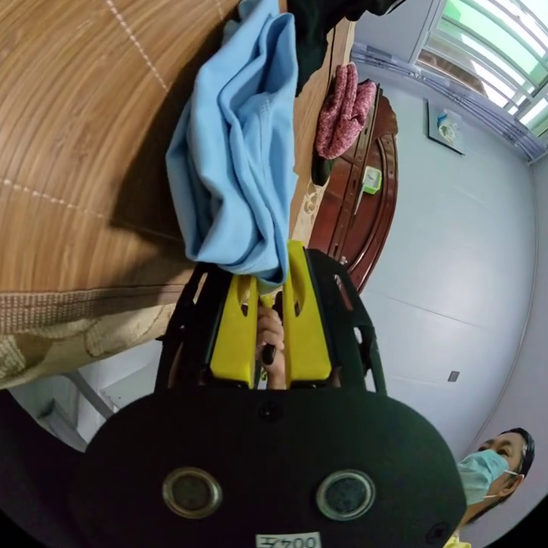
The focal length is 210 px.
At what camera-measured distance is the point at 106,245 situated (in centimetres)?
9.3

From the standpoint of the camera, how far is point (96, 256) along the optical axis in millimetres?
88

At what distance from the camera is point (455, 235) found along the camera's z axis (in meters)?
1.662

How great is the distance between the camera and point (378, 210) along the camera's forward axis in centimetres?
165.5

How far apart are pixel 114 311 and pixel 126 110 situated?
0.119 metres

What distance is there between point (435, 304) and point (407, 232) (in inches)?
29.06

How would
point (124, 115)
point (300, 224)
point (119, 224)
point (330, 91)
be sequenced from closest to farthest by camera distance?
point (124, 115), point (119, 224), point (330, 91), point (300, 224)

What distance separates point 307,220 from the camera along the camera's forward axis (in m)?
1.352

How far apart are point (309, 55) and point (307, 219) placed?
1109mm

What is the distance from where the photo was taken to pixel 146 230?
12.1cm

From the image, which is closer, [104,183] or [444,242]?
[104,183]

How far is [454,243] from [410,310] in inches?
32.81

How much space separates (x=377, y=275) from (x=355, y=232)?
43.9 cm

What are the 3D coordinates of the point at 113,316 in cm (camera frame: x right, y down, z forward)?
(-10.5, 3.2, 11.7)

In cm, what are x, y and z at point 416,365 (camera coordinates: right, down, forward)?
(135.5, 91.8, 170.3)

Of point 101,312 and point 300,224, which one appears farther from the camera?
point 300,224

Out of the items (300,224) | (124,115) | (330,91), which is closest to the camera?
(124,115)

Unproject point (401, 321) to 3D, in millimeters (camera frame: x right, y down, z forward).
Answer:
(1151, 453, 1723)

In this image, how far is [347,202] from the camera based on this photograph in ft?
5.006

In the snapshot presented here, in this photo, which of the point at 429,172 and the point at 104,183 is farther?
the point at 429,172

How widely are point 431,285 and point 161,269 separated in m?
2.196

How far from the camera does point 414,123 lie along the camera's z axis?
171.2 centimetres

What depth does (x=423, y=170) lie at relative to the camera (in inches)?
67.27
